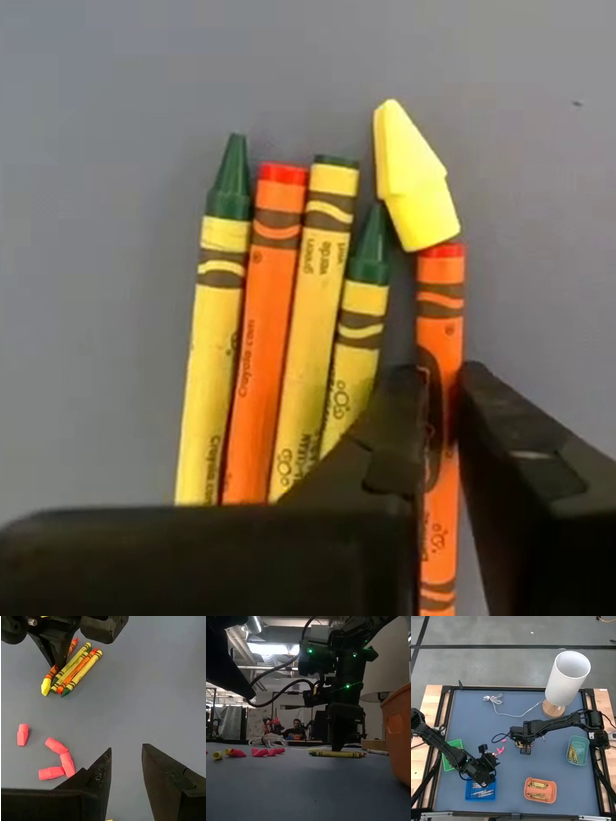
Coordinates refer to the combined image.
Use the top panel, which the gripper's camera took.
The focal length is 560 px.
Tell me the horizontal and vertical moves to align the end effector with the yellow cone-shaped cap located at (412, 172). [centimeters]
1 centimetre to the left, 4 centimetres up
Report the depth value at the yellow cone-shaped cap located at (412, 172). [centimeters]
~9 centimetres
